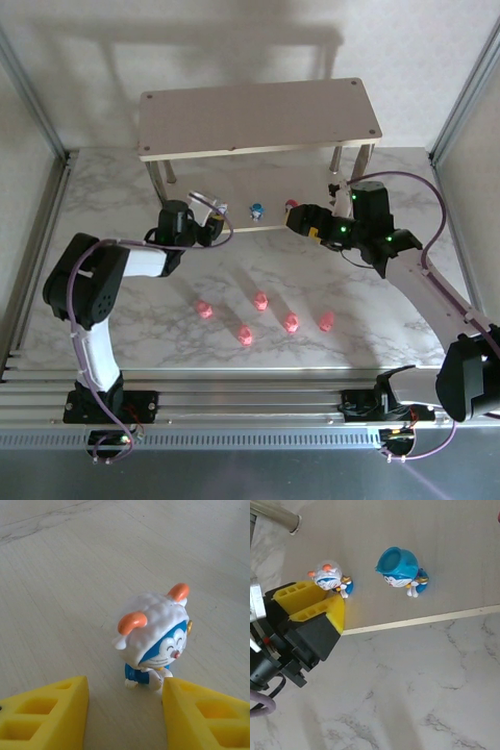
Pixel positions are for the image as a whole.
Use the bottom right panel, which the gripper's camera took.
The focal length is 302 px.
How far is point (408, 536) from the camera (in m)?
0.280
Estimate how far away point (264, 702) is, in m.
0.245
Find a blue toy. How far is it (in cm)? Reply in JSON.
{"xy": [401, 567], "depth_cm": 22.5}
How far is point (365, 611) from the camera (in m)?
0.306
